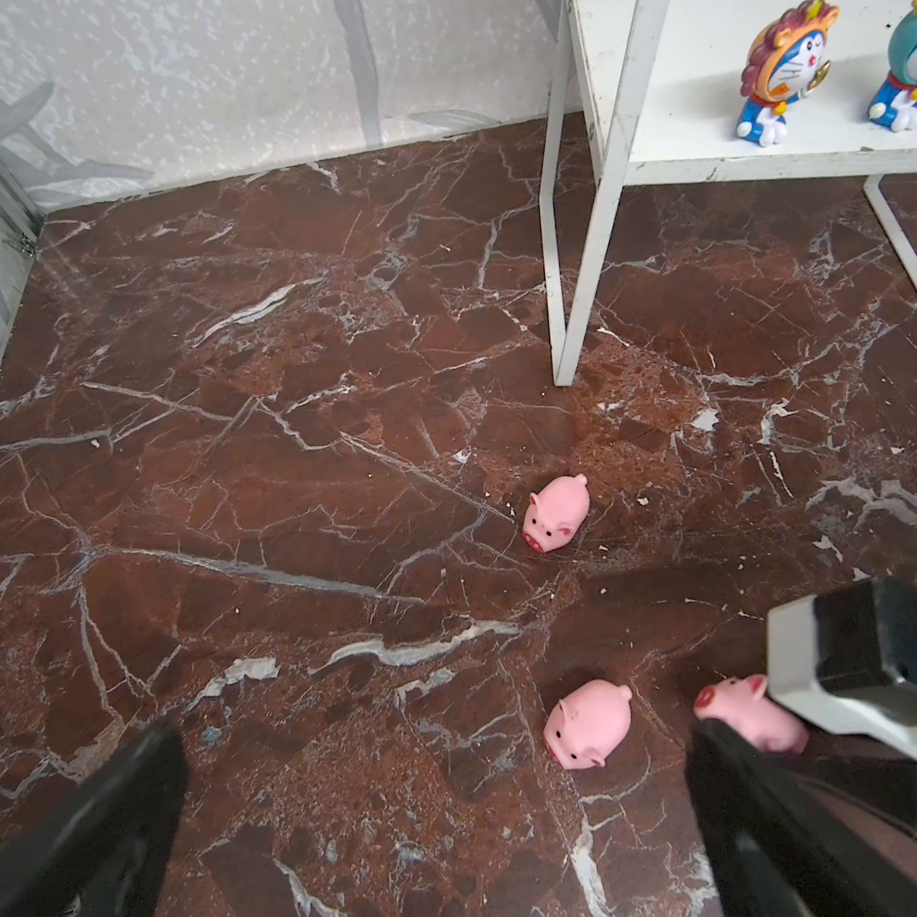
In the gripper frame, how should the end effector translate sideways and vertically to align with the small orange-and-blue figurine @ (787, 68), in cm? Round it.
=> Right by 15 cm and up by 13 cm
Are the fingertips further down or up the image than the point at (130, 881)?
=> Up
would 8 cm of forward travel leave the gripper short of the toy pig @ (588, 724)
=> Yes
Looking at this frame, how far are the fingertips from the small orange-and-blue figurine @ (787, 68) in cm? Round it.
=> 27 cm
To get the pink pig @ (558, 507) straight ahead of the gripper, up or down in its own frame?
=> Down
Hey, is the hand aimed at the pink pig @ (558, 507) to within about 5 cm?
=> No
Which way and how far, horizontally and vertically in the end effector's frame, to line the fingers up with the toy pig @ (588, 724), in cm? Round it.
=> Right by 8 cm and down by 14 cm
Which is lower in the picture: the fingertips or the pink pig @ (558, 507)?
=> The fingertips
